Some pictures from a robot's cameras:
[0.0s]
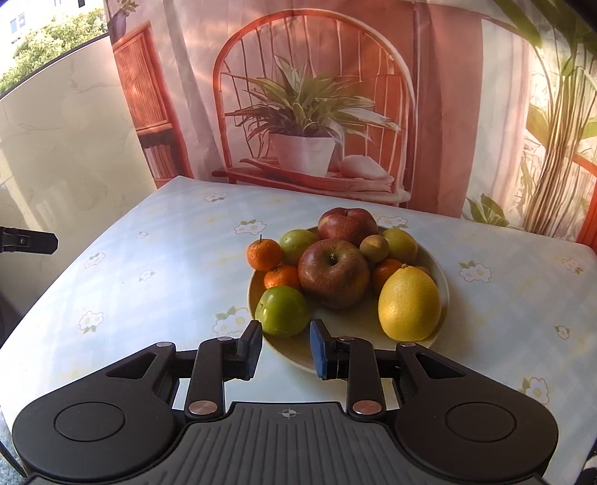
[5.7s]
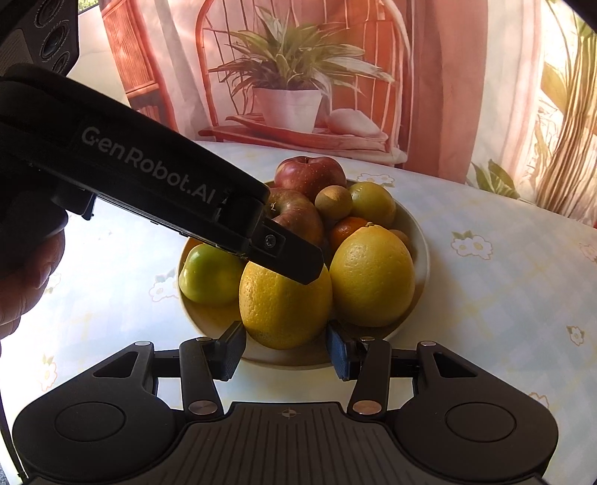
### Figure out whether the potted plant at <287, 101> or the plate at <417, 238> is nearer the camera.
the plate

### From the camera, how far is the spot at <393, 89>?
approx. 34 centimeters

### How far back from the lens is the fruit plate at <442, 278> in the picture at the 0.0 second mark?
approx. 25 centimeters

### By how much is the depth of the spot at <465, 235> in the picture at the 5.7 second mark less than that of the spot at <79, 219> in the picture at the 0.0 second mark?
64 centimeters

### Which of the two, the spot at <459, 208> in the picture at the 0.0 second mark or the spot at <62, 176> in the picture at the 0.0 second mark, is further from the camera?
the spot at <62, 176> in the picture at the 0.0 second mark

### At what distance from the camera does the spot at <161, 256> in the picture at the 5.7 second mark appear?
approx. 27 centimeters

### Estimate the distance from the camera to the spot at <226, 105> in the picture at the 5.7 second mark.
approx. 52 centimeters

